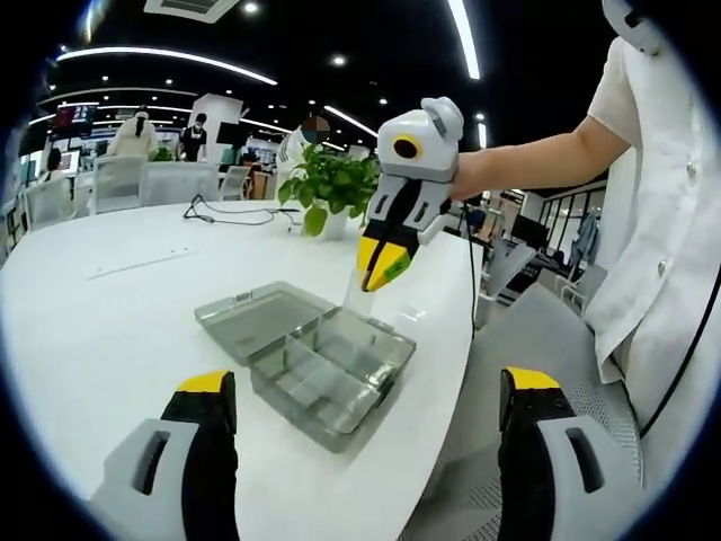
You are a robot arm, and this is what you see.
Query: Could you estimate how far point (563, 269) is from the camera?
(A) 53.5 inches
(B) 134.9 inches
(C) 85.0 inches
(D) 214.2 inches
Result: (C) 85.0 inches
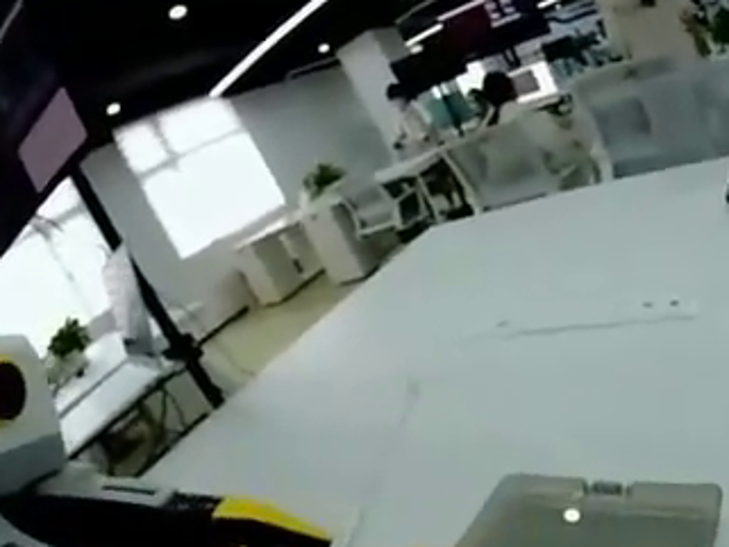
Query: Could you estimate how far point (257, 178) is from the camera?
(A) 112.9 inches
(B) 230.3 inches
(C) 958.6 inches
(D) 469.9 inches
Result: (B) 230.3 inches
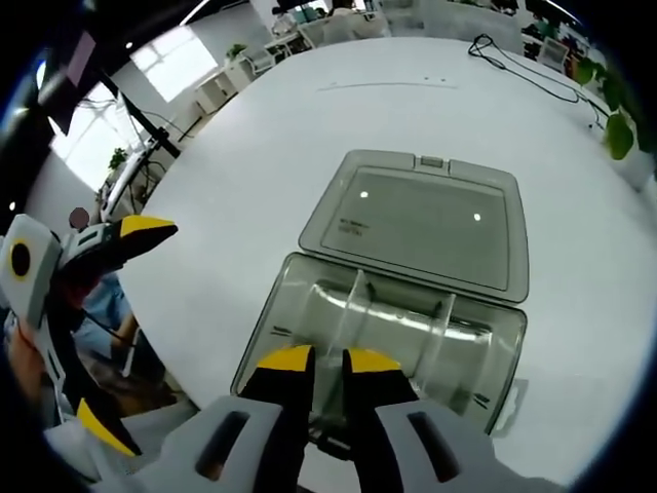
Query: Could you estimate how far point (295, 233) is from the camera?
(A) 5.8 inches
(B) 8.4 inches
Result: (B) 8.4 inches
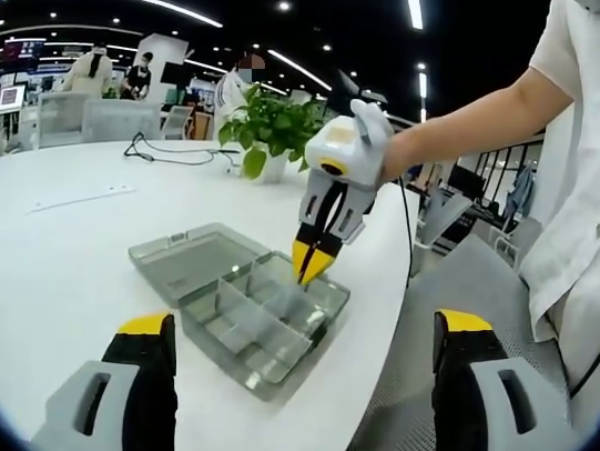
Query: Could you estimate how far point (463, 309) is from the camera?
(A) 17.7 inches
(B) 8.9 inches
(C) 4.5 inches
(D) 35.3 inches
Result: (B) 8.9 inches
